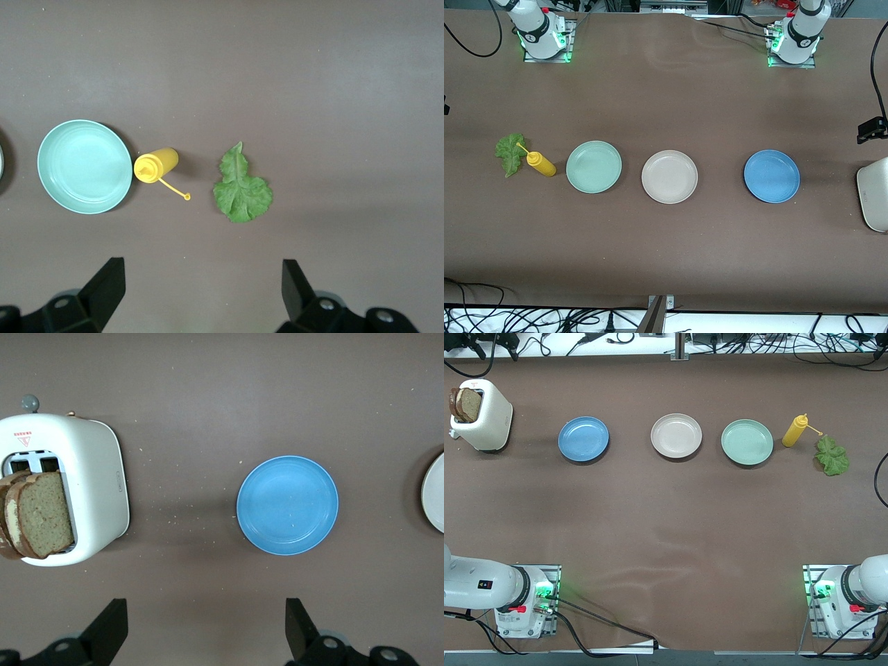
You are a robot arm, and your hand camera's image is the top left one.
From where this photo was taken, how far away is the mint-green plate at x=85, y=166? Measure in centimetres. It's 56.7 centimetres away.
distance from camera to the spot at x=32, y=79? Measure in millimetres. Roughly 545 millimetres from the viewpoint.
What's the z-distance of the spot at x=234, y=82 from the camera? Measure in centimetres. Maybe 53.5 centimetres.
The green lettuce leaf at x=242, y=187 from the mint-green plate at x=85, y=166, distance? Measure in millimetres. They're about 335 millimetres apart.
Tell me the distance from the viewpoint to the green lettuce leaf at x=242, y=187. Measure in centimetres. Estimated at 55.9 centimetres.
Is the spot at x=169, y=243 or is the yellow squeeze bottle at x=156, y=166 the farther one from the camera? Looks like the spot at x=169, y=243.
